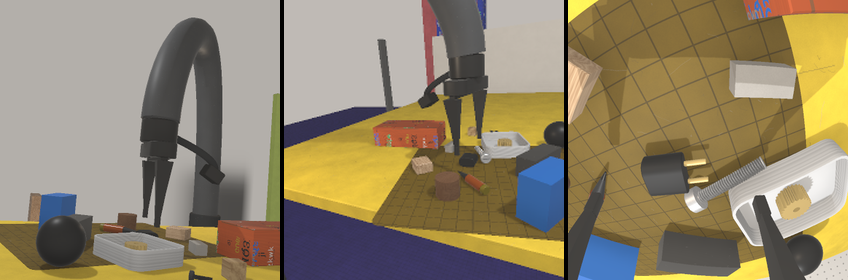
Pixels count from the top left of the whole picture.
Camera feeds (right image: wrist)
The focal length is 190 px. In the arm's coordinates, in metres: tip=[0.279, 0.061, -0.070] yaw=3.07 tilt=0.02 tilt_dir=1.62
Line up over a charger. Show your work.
Charger: pixel (669, 174)
Going straight down, the gripper lands at: (677, 182)
Gap right in the image ≈ -0.006 m
Gap up in the image ≈ 0.009 m
Image right, in the arm's axes = (cos(yaw), sin(yaw)) = (cos(3.07), sin(3.07)) = (-0.997, 0.072)
Image up, in the arm's axes = (-sin(yaw), cos(yaw)) = (-0.072, -0.997)
Move = gap right × image right + gap up × image up = -0.006 × (-0.997, 0.072) + 0.009 × (-0.072, -0.997) = (0.005, -0.009) m
Target = tip + move = (0.279, 0.061) + (0.005, -0.009) = (0.284, 0.052) m
Length of the move = √(0.005² + (-0.009)²) = 0.010 m
Lined up before moving (within 0.02 m)? 0.010 < 0.02, so yes
